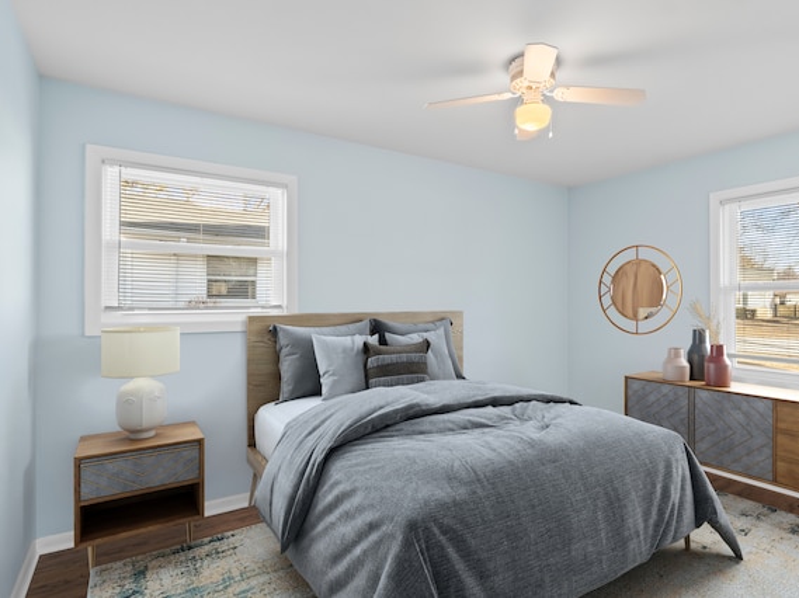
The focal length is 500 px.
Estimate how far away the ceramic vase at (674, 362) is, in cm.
373.4
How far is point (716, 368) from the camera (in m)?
3.490
